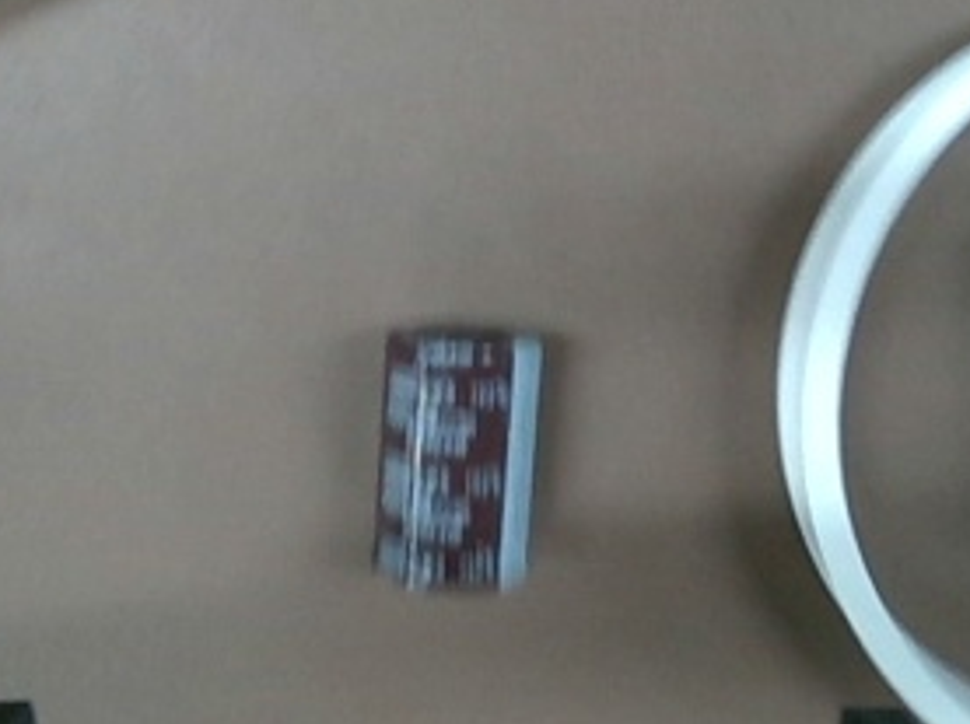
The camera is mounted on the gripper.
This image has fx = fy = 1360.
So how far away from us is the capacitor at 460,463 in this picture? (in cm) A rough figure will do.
It's about 25 cm away.
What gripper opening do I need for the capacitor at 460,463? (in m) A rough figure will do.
My estimate is 0.03 m.
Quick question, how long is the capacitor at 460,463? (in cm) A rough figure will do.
I'd say 5 cm.
